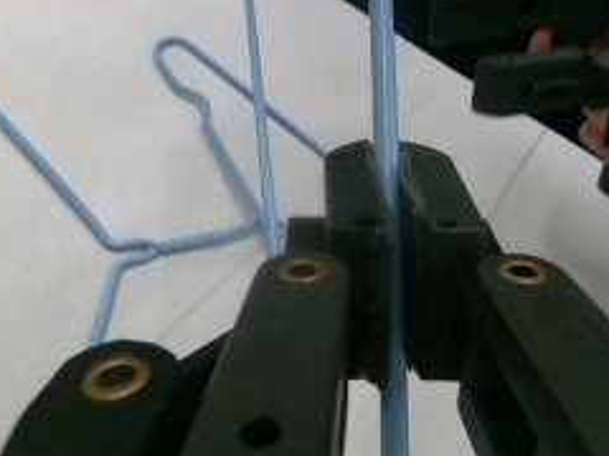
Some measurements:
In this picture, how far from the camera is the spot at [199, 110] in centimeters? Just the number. 35.5
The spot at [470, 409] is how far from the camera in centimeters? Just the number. 8.4
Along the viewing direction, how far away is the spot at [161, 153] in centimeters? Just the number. 32.2
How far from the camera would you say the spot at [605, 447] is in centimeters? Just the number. 4.8
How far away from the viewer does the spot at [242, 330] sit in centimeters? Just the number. 6.8
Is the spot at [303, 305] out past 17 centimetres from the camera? Nope.
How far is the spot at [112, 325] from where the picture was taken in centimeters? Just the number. 24.8
